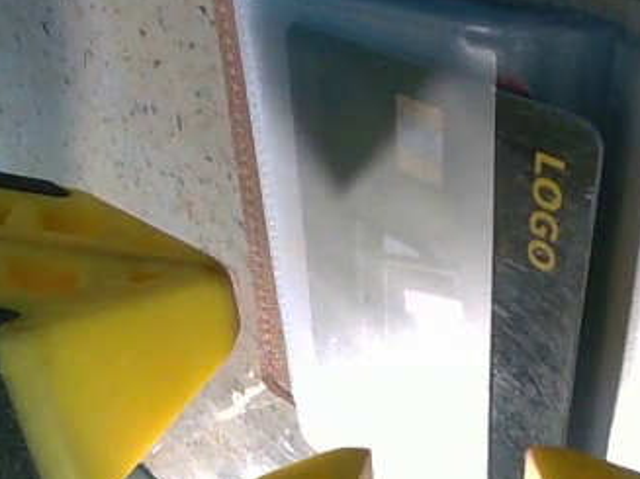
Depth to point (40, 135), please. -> 27.8 centimetres
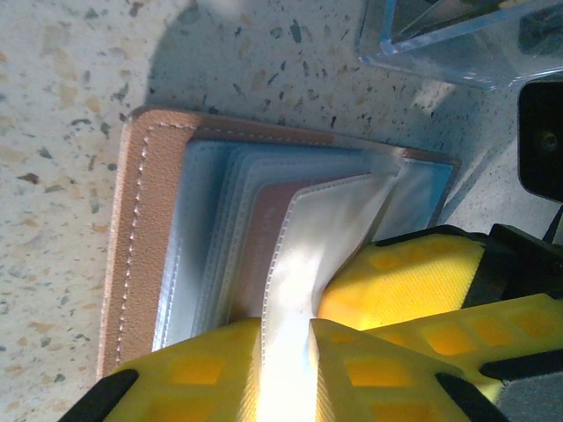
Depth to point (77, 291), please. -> 7.3 centimetres
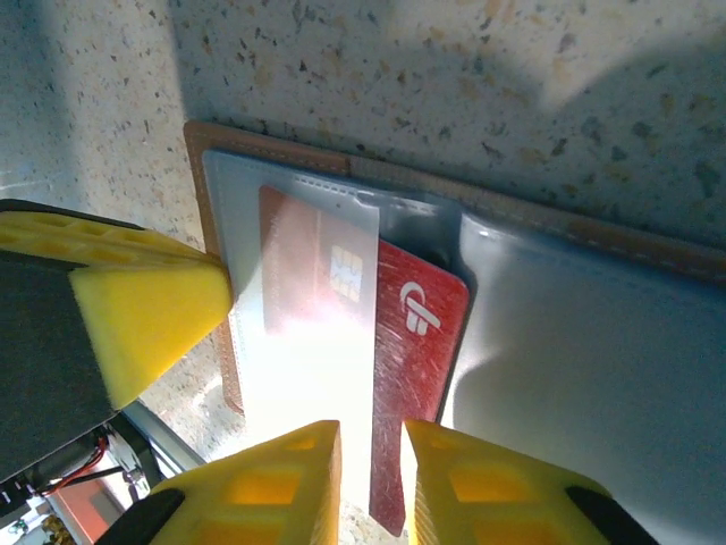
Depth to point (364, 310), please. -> 9.8 centimetres
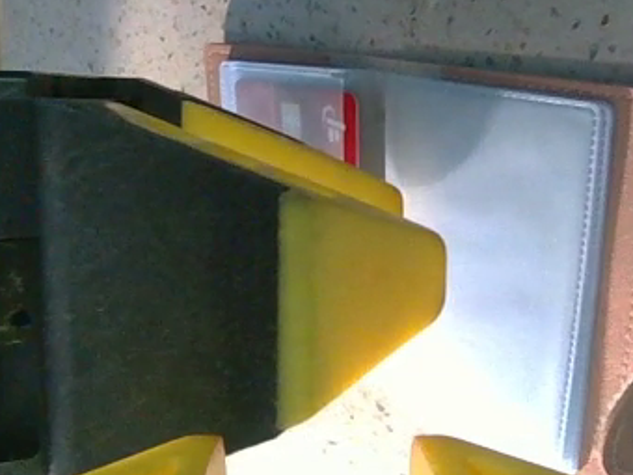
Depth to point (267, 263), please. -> 10.2 centimetres
